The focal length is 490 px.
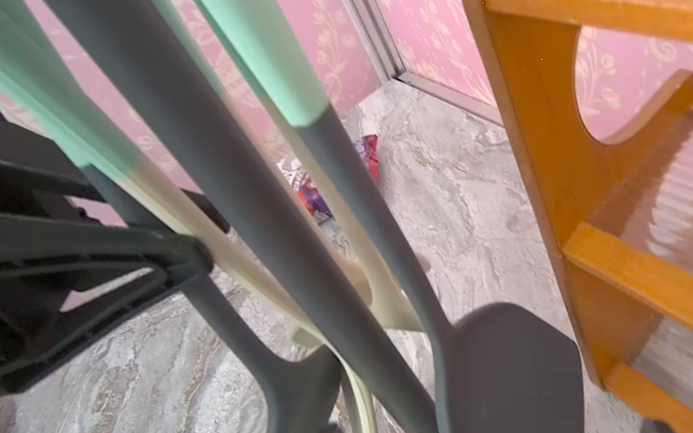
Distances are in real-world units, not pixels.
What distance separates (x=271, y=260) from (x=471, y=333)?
9.6 cm

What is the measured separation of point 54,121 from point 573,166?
0.192 meters

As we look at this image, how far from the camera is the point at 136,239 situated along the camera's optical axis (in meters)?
0.182

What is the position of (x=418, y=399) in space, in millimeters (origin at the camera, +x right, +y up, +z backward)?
(35, -76, -226)

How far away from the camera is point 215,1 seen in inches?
4.60

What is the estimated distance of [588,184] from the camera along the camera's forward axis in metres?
0.226

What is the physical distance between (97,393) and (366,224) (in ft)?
1.820

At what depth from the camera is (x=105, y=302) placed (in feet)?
0.656

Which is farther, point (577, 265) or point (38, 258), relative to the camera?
point (577, 265)

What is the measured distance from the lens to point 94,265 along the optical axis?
0.605 feet

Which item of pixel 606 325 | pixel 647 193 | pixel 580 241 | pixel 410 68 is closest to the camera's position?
pixel 580 241

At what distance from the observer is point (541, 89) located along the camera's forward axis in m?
0.190

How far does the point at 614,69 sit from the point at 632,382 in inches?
10.37

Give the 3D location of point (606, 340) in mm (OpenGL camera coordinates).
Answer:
(169, -78, -294)

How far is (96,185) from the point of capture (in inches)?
7.09

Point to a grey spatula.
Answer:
[506,408]

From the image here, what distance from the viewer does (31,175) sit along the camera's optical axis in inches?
7.92

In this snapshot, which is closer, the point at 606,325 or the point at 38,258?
the point at 38,258
